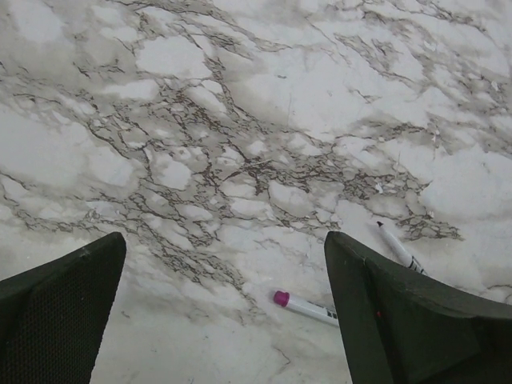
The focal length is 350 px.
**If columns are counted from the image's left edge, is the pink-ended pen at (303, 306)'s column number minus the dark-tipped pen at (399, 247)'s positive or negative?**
Negative.

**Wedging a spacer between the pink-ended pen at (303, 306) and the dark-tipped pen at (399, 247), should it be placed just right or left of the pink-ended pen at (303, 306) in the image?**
Right.

